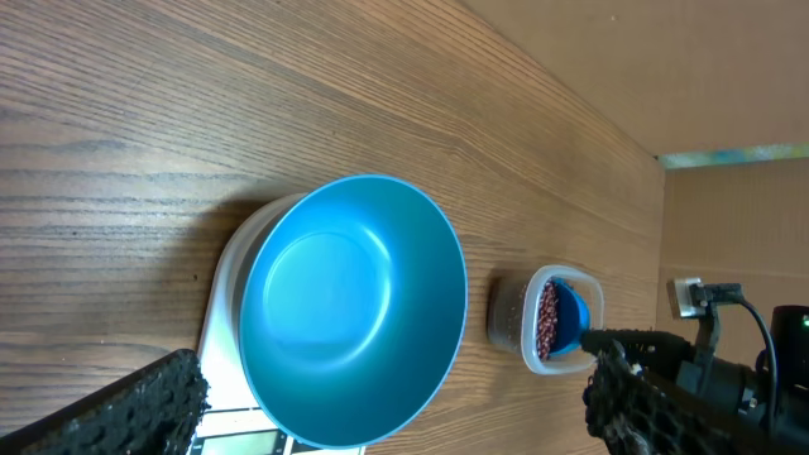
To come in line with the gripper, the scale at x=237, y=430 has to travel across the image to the right.
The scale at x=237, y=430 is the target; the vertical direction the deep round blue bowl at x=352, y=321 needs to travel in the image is down.
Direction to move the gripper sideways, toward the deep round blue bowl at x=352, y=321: left.
